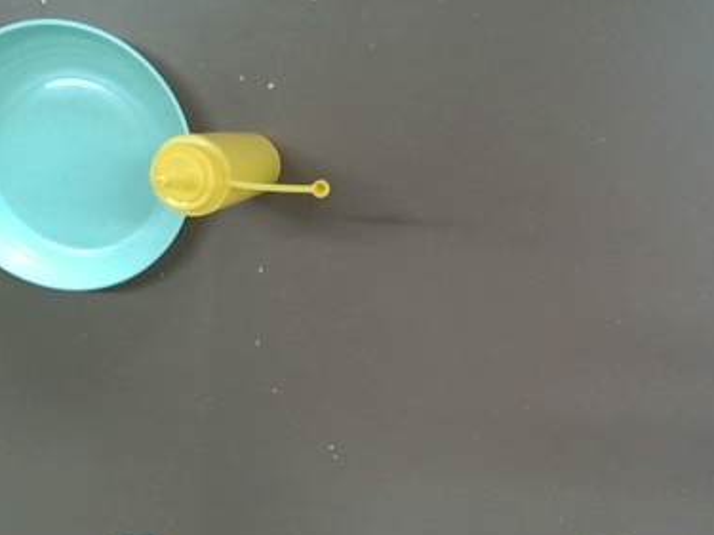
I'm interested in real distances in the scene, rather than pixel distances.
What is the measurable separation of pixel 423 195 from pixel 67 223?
280 millimetres

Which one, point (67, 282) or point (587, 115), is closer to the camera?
point (587, 115)

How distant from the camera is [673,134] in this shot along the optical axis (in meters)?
0.541

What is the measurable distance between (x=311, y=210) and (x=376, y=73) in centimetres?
11.5

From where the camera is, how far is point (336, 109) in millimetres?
566

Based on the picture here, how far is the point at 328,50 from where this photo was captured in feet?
1.833

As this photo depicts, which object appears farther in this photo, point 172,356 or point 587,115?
point 172,356

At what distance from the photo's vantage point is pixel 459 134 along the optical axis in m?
0.558

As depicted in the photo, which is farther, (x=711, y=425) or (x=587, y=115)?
(x=711, y=425)

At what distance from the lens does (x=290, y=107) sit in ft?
1.868

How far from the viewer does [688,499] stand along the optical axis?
0.595 metres

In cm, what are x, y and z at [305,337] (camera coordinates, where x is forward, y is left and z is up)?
(60.4, 4.0, -5.8)

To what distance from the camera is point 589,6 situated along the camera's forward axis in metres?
0.531

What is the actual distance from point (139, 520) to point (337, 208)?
32.7 centimetres

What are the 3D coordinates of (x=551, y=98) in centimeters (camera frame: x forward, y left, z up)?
(54.6, -14.6, 12.7)

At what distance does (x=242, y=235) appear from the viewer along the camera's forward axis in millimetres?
593

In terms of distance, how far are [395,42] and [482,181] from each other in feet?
0.401

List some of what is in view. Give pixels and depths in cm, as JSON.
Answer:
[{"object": "plate", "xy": [56, 153], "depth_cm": 59.3}, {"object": "bottle", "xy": [216, 174], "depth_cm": 43.7}]
